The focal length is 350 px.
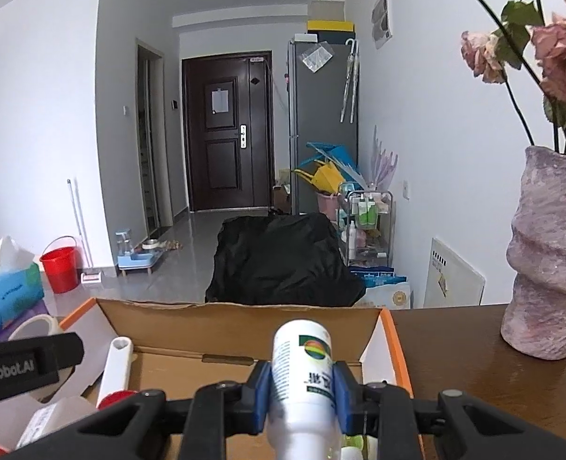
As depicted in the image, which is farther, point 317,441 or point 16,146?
point 16,146

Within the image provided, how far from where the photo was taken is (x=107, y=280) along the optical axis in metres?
2.592

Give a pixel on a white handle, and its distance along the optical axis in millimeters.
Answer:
[114,368], 313 millimeters

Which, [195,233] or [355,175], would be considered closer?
[355,175]

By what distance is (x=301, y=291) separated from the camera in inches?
54.44

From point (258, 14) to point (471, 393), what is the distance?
4.666 meters

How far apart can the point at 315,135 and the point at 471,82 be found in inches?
76.85

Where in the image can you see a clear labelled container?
(48, 420)

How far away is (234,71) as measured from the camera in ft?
14.189

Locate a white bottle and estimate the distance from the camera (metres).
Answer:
(301,372), 0.123 metres

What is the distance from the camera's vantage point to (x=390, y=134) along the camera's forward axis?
1927 mm

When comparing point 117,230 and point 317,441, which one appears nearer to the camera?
point 317,441

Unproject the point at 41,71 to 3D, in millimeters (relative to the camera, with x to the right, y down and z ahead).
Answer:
(-1965, -1391, 2138)

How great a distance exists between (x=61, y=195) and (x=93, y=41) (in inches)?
49.18

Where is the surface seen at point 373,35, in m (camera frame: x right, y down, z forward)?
(0.563, -1.307, 1.994)

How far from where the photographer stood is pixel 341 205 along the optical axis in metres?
2.044

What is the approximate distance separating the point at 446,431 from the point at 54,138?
3022mm

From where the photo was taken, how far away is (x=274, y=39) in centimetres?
416.0

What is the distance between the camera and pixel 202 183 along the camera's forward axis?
4.694 meters

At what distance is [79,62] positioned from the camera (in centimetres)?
216.2
